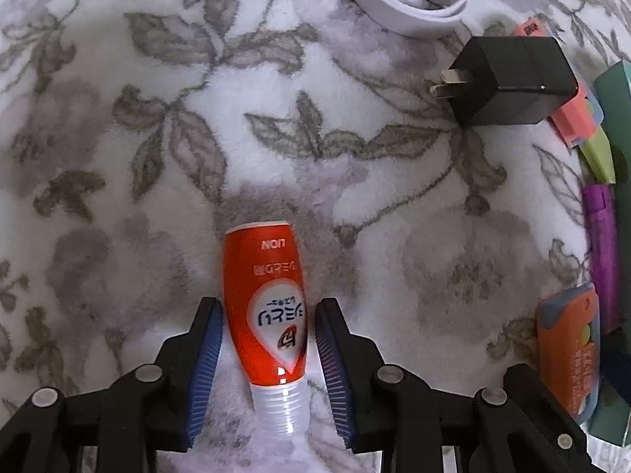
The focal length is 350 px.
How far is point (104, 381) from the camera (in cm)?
11.7
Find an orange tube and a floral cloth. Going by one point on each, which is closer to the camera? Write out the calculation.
Orange tube: pixel (264, 281), depth ~ 11.1 cm
Floral cloth: pixel (123, 59), depth ~ 14.0 cm
Comparison: 11.1 < 14.0
Closer to the camera: orange tube
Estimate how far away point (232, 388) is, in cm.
11.7
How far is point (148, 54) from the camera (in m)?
0.140
